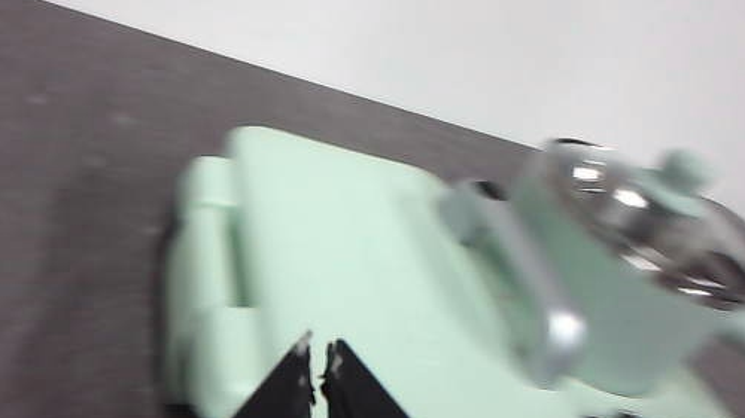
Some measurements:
The chrome handle at [476, 211] has a depth from the camera of 39.4 cm.
With respect to the gripper tips, the lateral displacement of the chrome handle at [476, 211] is 9.0 cm to the right.
